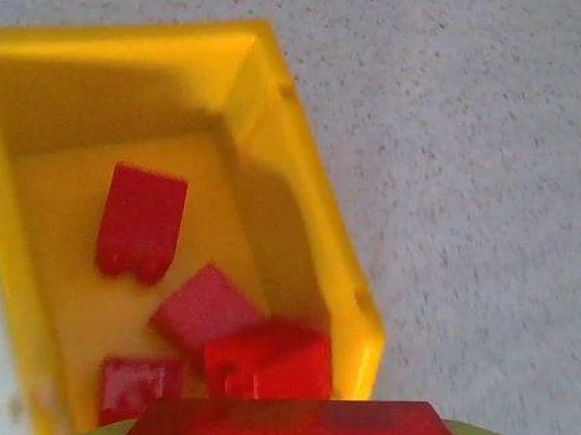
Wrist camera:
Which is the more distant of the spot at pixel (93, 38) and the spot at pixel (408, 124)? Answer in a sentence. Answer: The spot at pixel (408, 124) is farther.
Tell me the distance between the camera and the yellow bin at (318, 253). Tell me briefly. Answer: Estimated at 20.6 cm.
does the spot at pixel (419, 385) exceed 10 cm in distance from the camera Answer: yes
